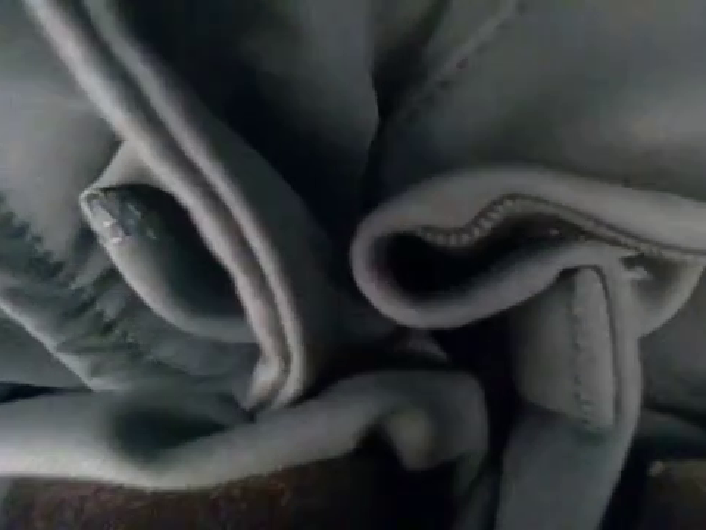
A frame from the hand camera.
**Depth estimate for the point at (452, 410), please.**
about 6.8 centimeters

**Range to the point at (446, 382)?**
about 7.1 centimeters

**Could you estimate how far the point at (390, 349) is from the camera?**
about 7.9 centimeters

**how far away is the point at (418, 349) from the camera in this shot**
about 8.0 centimeters

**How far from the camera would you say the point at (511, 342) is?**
about 7.3 centimeters

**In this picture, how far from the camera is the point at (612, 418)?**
about 6.4 centimeters

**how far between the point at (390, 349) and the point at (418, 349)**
about 0.5 centimeters

